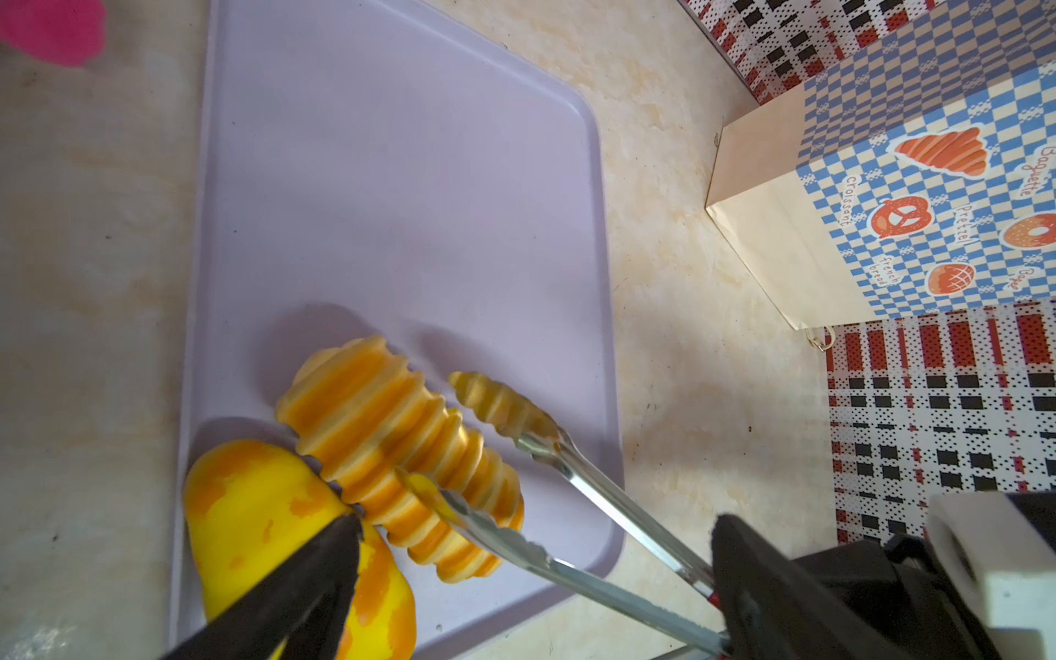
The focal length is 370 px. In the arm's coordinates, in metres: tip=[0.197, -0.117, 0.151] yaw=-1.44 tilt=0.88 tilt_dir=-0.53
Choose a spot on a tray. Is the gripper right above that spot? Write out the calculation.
Tray: at (401, 207)
Spot straight below the gripper: (407, 478)
Offset right in the picture: about 0.003 m
Offset up in the picture: about 0.143 m
Picture right, in the arm's axes = (cos(yaw), sin(yaw)) = (cos(-1.44), sin(-1.44)) = (0.130, -0.991)
Picture up, in the arm's axes = (-sin(yaw), cos(yaw)) = (0.991, 0.130)
Move = offset right * picture right + offset up * picture up = 0.003 * (0.130, -0.991) + 0.143 * (0.991, 0.130) = (0.142, 0.016) m
New position = tip + move = (0.197, -0.117) + (0.142, 0.016) = (0.339, -0.101) m
Distance to move = sqrt(0.142^2 + 0.016^2) = 0.143 m
Lined up (within 0.02 m)? 0.143 >= 0.02, so no
